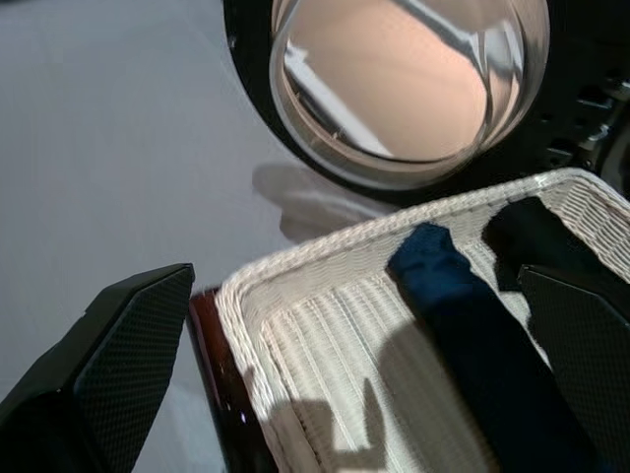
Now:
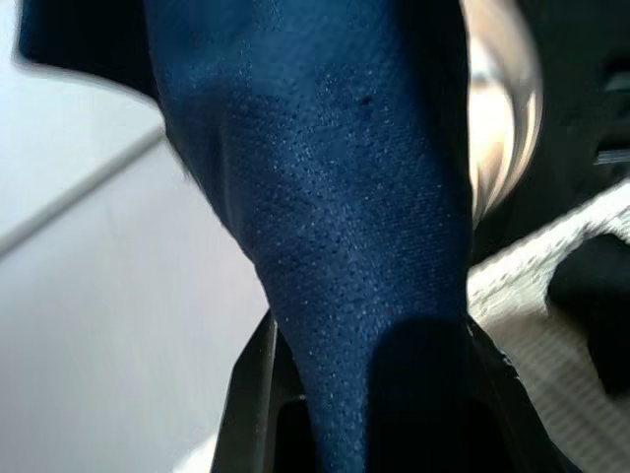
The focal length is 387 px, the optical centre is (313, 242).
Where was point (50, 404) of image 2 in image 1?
out of view
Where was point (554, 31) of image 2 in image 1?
[568, 53]
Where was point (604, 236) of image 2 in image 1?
[534, 198]
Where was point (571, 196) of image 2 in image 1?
[520, 169]
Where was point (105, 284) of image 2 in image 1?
[39, 120]
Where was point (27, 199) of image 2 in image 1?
out of view
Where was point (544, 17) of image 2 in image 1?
[568, 41]
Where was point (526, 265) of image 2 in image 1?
[485, 202]
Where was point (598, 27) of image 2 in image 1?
[592, 62]
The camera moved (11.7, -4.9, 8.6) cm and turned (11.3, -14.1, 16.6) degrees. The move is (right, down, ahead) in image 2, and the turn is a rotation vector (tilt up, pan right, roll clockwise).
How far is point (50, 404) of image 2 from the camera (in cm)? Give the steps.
In image 1: out of view, so can't triangulate
Depth by eye ≈ 94.3 cm
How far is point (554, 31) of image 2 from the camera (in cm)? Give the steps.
In image 1: (568, 53)
Lens distortion: small
Without the rotation = (568, 53) rotated by (-11.3, 14.1, -16.6) degrees = (629, 31)
Disparity in x = 629 - 554 = 75 px
Pixels from centre = 629 - 313 = 316 px
Depth = (focal length * move right - pixels from centre * move ahead) / disparity = (387 * 11.7 - 316 * 8.6) / 75 = (4527.9 - 2717.6) / 75 = 1810.3 / 75 = 24.1 cm
